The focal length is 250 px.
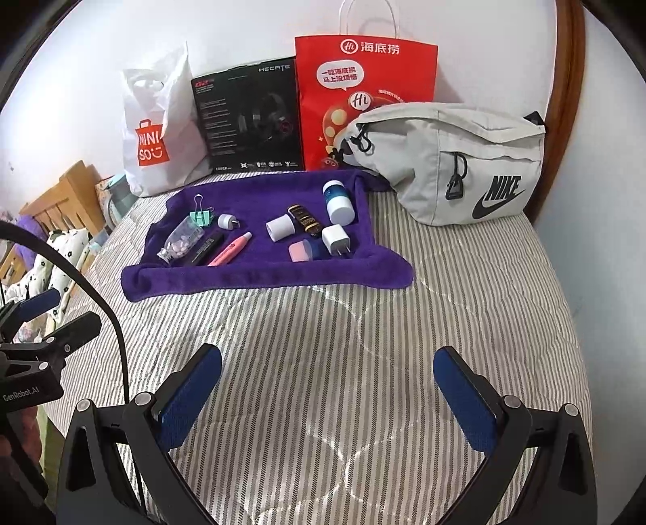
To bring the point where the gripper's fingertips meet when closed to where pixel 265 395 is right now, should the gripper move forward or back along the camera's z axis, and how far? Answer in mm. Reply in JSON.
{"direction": "forward", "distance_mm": 87}

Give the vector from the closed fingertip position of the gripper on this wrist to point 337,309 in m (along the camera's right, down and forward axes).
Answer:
(0.009, 0.002, 0.146)

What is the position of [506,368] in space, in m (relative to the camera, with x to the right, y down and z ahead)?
(0.203, 0.108, 0.215)

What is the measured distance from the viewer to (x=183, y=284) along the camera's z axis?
0.28 metres

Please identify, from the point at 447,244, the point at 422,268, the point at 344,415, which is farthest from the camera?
the point at 447,244

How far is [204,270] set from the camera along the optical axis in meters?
0.27

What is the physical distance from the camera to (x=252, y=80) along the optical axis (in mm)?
320

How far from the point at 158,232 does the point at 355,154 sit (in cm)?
33.8

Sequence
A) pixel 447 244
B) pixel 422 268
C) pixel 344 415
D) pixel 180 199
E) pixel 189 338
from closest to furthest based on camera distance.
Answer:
pixel 344 415 < pixel 189 338 < pixel 422 268 < pixel 447 244 < pixel 180 199

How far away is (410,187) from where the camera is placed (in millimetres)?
335

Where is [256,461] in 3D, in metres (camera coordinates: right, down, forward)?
(-0.066, 0.172, 0.174)

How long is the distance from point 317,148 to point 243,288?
0.933 ft

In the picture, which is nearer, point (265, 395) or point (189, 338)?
point (265, 395)

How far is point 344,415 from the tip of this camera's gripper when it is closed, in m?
0.12

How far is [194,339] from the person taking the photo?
0.25m

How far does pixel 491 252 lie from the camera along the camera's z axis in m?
0.32

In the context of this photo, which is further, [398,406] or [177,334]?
[177,334]

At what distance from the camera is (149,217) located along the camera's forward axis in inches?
16.44

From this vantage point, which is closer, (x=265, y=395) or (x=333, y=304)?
(x=265, y=395)

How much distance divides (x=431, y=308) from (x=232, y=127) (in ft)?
1.53

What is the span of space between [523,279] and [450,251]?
12.9cm

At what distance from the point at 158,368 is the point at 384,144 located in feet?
1.36

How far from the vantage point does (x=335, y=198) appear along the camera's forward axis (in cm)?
34.1

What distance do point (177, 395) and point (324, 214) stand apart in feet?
1.09

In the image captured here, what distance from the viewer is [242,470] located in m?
0.17

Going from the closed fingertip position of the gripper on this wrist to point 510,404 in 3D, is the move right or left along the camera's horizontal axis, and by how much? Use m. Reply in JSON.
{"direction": "right", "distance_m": 0.061}

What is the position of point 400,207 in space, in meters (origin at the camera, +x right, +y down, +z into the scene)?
(0.118, -0.110, 0.386)
